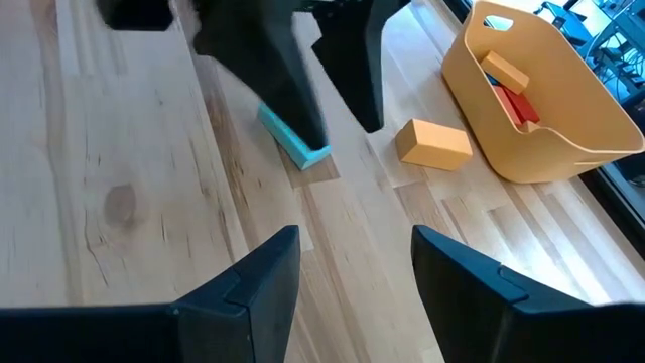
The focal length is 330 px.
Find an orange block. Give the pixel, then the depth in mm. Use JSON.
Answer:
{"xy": [433, 143], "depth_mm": 284}

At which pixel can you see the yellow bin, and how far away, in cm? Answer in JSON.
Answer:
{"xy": [564, 120], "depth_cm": 38.1}

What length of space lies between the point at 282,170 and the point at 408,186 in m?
0.113

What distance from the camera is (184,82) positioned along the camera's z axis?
0.848ft

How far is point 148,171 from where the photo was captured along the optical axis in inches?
8.35

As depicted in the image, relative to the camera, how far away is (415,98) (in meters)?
0.359

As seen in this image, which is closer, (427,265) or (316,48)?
(427,265)

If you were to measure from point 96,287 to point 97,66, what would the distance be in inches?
6.40

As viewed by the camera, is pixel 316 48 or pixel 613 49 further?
pixel 613 49

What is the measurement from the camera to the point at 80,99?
0.722 feet

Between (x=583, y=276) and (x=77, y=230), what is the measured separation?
1.346ft

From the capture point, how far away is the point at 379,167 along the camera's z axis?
287mm

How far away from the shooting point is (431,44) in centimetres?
43.2

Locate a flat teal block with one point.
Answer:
(292, 140)

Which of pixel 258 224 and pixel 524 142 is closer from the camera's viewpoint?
pixel 258 224

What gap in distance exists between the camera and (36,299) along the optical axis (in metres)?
0.160

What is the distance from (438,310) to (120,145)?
0.714 feet

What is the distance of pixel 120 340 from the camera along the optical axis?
0.121 feet

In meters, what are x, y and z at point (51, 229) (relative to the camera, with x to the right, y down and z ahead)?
(-0.151, 0.025, 0.177)

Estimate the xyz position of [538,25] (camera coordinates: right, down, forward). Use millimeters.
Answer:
(255, -191, 395)
